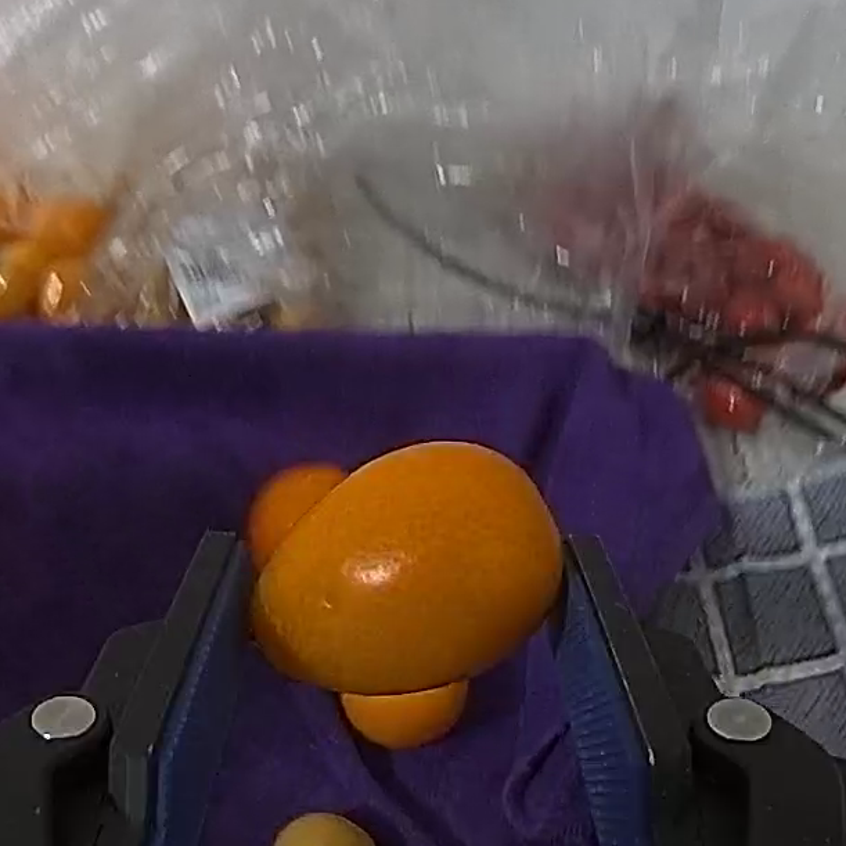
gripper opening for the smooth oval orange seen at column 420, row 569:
1.6 inches
